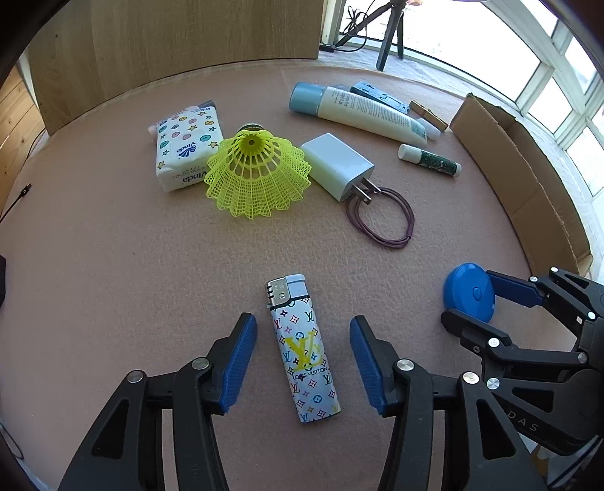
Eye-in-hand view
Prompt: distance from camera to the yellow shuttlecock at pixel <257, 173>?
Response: 13.8 cm

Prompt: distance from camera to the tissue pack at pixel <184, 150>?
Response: 13.5 cm

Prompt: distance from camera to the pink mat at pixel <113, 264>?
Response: 12.7 cm

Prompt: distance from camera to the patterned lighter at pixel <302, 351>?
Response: 11.0 cm

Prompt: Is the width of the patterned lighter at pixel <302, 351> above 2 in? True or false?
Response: false

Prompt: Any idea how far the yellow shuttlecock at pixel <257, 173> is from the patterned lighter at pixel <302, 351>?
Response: 10.8 cm

